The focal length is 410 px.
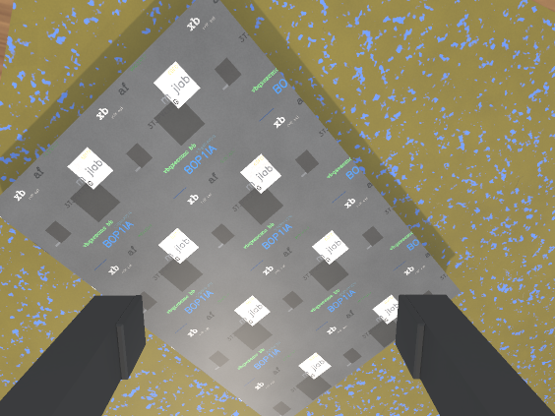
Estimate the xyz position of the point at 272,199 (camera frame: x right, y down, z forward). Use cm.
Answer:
(-0.3, -0.5, 23.2)

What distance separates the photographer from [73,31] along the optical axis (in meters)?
0.203

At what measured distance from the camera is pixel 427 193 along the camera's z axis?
26.4 cm

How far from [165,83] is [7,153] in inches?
3.96

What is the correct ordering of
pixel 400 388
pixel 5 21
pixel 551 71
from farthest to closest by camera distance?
pixel 400 388 > pixel 551 71 > pixel 5 21

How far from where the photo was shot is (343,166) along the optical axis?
23.0 centimetres

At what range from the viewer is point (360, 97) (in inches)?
9.25

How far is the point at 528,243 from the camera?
0.288 m

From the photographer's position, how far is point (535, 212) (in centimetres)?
28.0

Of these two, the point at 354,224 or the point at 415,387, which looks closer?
the point at 354,224

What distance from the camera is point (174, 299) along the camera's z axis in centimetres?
24.8

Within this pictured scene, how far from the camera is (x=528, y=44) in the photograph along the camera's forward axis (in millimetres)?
236

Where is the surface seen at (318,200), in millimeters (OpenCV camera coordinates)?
(23, -5, 236)

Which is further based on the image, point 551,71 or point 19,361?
point 19,361

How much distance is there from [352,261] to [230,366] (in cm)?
10.7

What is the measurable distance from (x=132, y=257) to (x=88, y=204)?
0.039 meters

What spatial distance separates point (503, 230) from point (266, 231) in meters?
0.166
